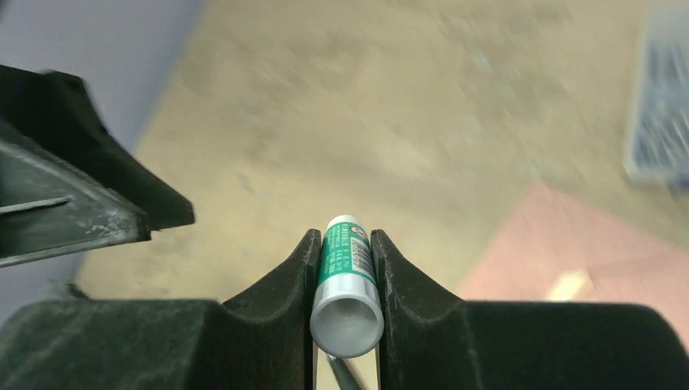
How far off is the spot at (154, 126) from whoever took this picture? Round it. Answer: 61 centimetres
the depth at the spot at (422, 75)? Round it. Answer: 39 centimetres
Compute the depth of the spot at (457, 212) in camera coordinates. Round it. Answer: 33 centimetres
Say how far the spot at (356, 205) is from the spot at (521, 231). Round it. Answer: 16 centimetres
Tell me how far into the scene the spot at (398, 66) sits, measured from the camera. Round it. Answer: 41 centimetres
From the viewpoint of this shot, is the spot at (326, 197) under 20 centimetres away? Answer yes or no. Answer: No
